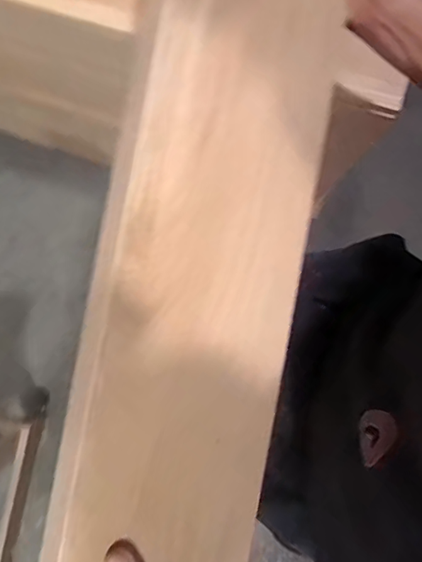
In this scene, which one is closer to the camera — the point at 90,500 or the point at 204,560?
the point at 90,500

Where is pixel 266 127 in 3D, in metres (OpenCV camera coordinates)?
(0.046, -0.129, 0.380)

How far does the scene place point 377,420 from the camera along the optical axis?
29.9 centimetres

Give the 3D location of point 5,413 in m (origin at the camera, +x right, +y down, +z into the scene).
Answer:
(-0.571, 0.354, 1.390)

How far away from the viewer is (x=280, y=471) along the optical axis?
48.6cm

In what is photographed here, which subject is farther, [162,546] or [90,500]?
[162,546]

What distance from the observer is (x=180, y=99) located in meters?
0.338

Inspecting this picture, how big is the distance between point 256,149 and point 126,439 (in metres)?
0.246

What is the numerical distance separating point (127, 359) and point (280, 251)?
0.522 feet

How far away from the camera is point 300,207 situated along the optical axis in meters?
0.425

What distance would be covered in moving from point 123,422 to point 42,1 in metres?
0.521

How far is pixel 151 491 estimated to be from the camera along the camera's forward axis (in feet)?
1.332

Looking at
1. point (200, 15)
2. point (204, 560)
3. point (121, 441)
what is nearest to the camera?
point (200, 15)

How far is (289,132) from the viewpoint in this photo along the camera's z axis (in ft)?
1.286

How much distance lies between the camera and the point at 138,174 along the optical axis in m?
0.334

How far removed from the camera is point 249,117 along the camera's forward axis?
1.216ft

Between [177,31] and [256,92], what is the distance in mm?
81

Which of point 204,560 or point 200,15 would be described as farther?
point 204,560

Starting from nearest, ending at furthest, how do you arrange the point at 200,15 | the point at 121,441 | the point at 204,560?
1. the point at 200,15
2. the point at 121,441
3. the point at 204,560

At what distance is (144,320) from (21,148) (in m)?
1.367

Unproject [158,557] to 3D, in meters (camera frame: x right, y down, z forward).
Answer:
(-0.042, 0.213, 0.414)

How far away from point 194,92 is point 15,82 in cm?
73.6

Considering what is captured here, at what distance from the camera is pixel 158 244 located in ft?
1.158
